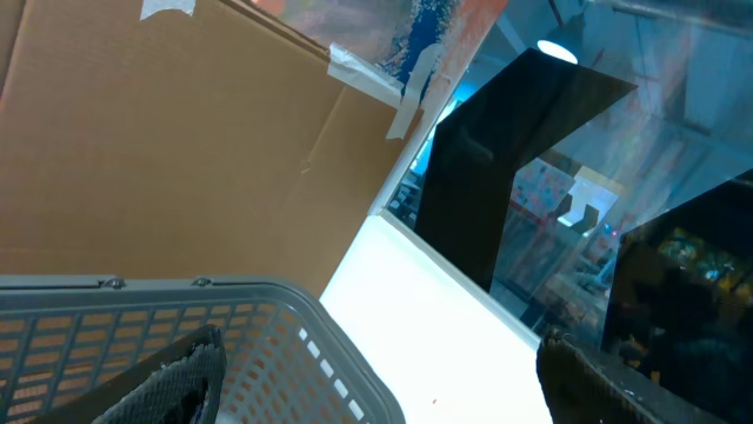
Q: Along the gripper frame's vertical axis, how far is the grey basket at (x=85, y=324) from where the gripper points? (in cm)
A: 20.9 cm down.
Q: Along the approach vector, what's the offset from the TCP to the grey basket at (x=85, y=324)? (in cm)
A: About 23.5 cm.
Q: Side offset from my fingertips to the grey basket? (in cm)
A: 31.1 cm to the left.
